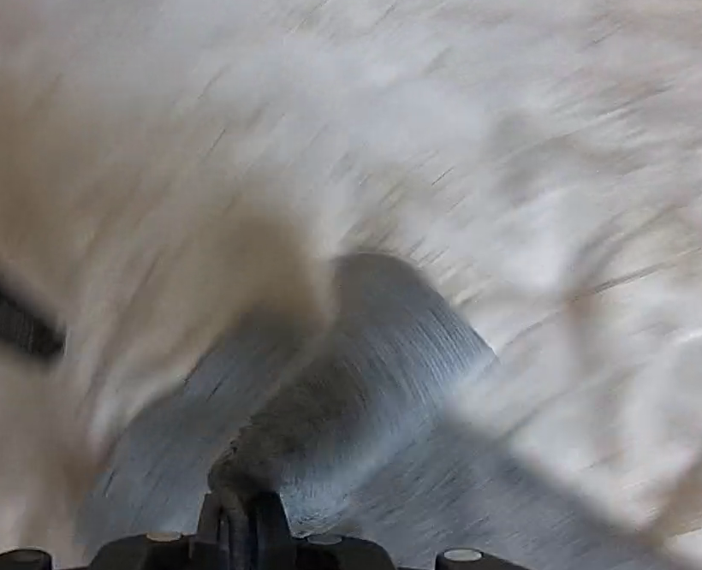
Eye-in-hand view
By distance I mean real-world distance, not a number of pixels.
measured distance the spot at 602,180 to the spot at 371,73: 0.163 m
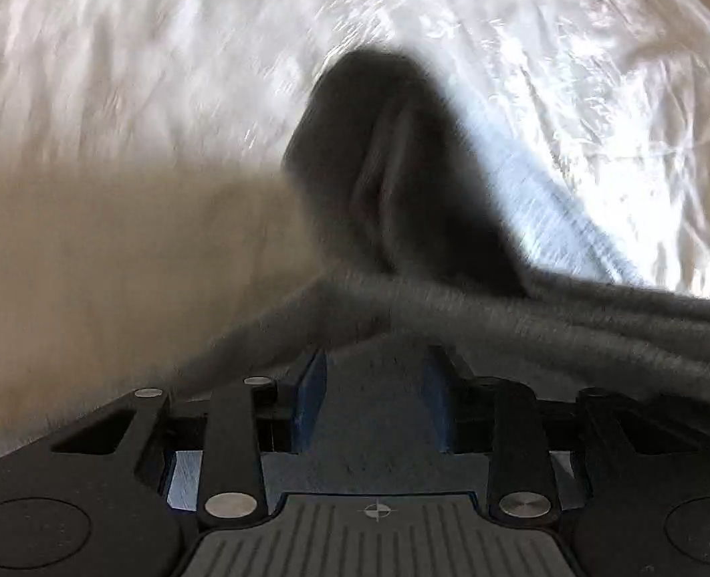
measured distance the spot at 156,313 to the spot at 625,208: 0.331 m
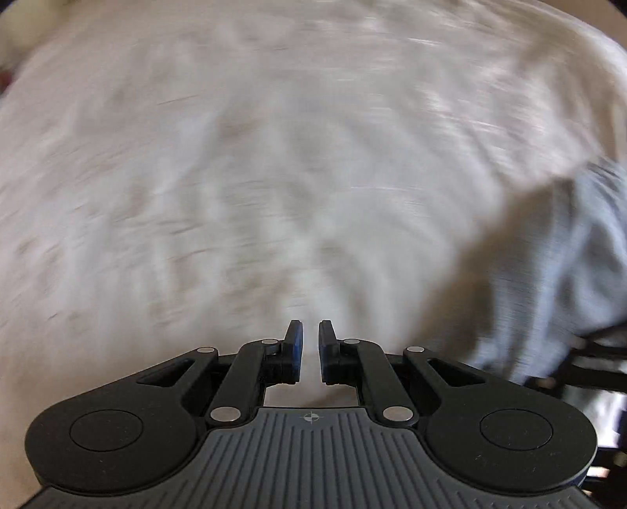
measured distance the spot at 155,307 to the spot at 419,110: 0.346 m
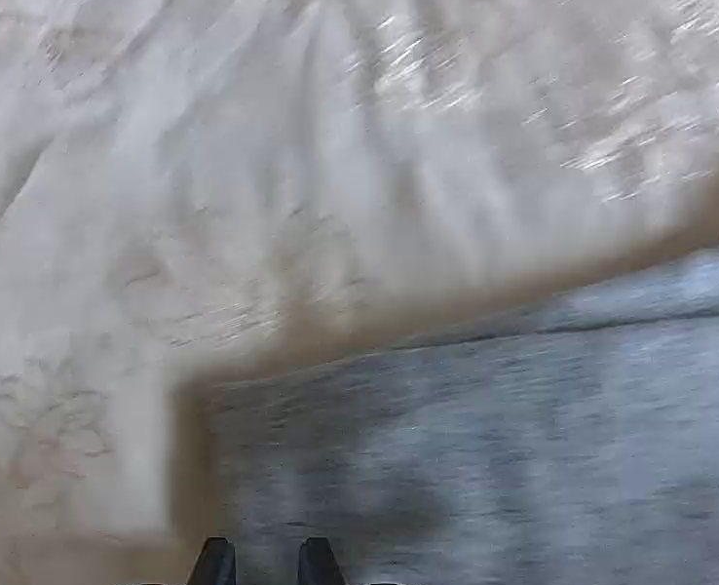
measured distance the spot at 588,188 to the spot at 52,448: 0.199 m
